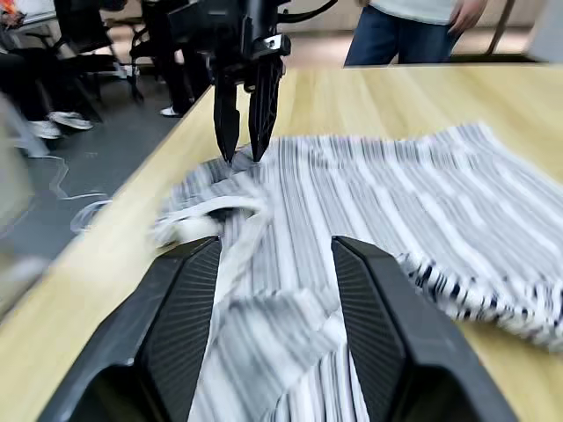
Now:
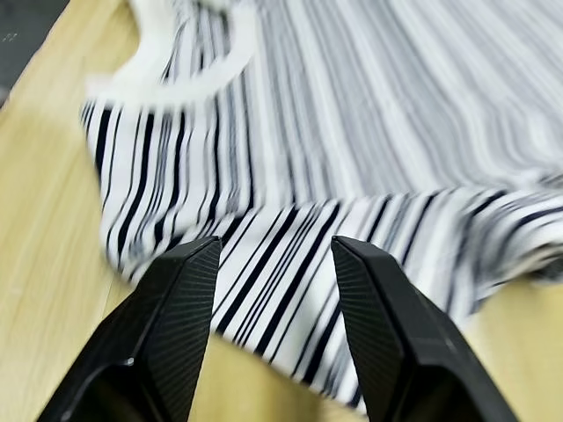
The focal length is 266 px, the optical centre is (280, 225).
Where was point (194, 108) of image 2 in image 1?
hidden
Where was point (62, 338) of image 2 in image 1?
out of view
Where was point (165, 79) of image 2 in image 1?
hidden
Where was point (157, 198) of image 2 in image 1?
hidden
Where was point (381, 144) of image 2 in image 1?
[332, 338]
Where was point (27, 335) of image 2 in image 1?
out of view
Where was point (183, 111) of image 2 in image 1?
hidden
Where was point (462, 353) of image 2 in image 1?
on the gripper
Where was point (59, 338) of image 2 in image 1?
out of view
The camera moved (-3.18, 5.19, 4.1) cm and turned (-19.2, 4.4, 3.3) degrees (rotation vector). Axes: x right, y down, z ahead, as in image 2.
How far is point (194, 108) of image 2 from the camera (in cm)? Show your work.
In image 1: hidden, so can't triangulate
Estimated depth ≈ 15.2 cm
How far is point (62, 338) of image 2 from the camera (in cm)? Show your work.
In image 1: out of view, so can't triangulate
Estimated depth ≈ 10.3 cm
